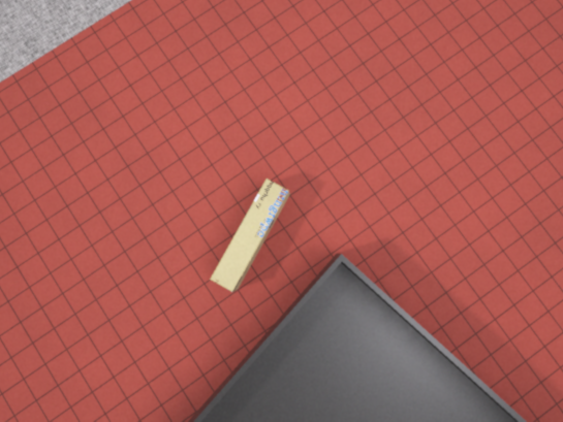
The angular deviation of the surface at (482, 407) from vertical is 90 degrees.
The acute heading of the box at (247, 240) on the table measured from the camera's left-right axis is 61 degrees.
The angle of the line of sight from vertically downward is 5 degrees.
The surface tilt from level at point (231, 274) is 0 degrees.
